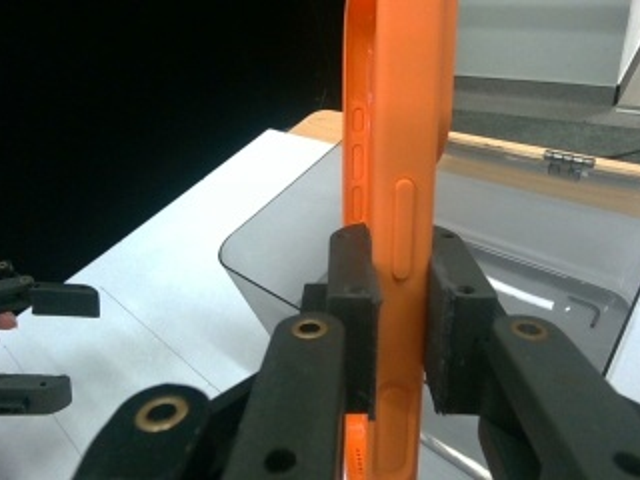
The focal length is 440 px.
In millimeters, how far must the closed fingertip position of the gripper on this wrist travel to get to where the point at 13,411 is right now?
252

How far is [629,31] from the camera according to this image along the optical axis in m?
1.297

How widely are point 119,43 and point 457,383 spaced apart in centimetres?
107.8

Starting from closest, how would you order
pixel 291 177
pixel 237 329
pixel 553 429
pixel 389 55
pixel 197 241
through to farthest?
pixel 553 429 < pixel 389 55 < pixel 237 329 < pixel 197 241 < pixel 291 177

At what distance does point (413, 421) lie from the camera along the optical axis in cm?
9.2

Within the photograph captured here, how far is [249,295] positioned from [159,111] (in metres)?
0.909

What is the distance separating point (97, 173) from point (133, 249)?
1.909ft

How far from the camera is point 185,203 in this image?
0.540 metres

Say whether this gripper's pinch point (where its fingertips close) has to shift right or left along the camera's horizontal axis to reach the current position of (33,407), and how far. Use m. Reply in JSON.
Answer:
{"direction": "left", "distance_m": 0.178}

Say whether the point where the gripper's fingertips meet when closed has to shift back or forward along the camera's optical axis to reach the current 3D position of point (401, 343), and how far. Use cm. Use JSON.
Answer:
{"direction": "back", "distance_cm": 2.3}

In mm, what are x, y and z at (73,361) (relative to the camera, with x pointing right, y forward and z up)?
(-218, 400, -107)

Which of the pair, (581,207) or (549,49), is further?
(549,49)

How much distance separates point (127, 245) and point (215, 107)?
76.9 cm

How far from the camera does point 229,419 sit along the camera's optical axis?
6.5 centimetres

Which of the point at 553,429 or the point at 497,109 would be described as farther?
the point at 497,109

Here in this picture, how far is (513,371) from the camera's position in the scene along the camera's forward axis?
0.061 metres

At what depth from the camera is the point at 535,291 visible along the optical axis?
31.3 centimetres

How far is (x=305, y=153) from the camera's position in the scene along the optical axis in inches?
21.68

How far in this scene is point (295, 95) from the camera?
4.621 ft

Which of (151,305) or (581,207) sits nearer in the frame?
(581,207)

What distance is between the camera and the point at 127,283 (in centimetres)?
45.8

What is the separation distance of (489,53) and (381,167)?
1.779 meters

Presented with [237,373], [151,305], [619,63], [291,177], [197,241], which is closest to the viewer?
[237,373]

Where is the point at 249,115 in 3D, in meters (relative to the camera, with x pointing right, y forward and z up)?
(-0.203, 1.280, 0.364)

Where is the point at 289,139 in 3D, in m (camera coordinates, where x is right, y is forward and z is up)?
(-0.040, 0.585, 0.135)

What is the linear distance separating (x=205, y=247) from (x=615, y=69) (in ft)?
5.025

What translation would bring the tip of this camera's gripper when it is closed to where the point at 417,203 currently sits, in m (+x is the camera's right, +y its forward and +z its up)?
(0.002, -0.029, 0.013)
